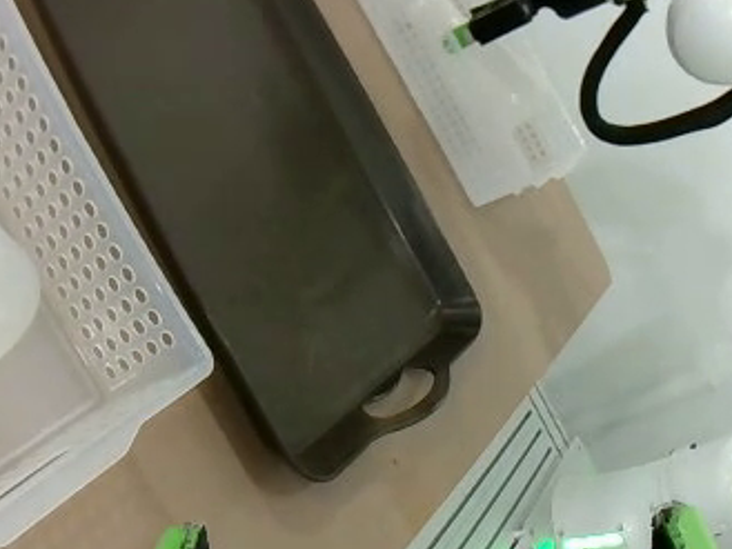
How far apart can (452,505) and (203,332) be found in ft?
1.531

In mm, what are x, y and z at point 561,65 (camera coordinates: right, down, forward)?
(402, -435, 1600)

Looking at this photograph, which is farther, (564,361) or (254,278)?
(564,361)

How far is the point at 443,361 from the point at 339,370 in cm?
10.2

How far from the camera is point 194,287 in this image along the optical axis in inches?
17.85

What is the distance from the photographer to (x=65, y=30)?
18.91 inches

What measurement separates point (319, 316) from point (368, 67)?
30.8 centimetres

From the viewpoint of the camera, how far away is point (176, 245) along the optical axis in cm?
48.2

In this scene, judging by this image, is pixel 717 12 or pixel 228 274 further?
pixel 717 12

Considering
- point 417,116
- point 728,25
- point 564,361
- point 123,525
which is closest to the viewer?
point 123,525

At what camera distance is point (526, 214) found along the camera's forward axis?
2.980 feet

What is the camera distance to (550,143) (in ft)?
3.062

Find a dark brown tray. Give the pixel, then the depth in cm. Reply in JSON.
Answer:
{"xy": [250, 181], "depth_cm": 55.8}

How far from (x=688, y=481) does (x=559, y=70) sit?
0.989 meters

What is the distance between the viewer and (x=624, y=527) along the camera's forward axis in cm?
90.3

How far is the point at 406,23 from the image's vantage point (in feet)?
2.544

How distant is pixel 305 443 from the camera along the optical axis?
1.640ft

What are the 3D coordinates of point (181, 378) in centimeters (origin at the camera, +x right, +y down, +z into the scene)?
(-8.2, 4.6, 35.0)
